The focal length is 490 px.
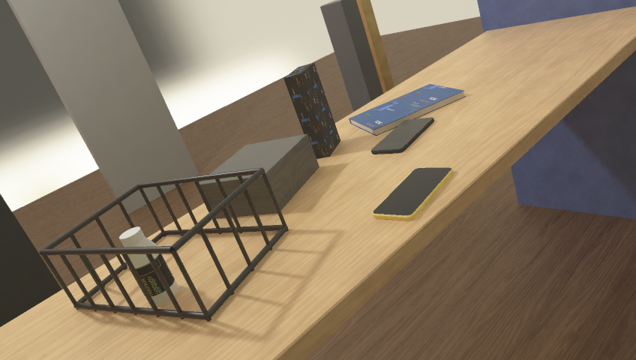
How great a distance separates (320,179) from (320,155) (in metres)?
0.11

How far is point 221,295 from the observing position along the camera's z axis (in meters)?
0.64

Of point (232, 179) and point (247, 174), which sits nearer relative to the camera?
point (247, 174)

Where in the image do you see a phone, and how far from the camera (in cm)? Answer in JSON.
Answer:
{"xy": [412, 193], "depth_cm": 72.1}

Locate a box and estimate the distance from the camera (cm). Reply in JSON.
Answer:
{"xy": [313, 109], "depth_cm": 97.2}

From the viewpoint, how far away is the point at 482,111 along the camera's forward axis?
0.95 meters

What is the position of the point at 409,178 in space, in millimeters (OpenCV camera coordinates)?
(143, -2, 771)

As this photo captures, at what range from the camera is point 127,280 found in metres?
0.80

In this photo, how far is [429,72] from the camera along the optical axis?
1360 millimetres

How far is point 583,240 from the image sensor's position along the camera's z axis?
1538 mm

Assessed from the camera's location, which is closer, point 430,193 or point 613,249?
point 430,193

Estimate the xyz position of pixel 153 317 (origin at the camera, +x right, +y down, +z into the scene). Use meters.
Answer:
(-0.223, 0.186, 0.665)

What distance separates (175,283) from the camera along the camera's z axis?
707 mm

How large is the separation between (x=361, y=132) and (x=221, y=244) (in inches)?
17.03

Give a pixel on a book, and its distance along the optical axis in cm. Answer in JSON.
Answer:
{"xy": [406, 108], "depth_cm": 108.4}

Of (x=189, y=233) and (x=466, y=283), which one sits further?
(x=466, y=283)

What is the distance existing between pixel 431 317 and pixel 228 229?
0.86 metres

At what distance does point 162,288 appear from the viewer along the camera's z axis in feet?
2.25

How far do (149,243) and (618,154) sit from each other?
55.39 inches

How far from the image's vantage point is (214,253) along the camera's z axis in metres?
0.63
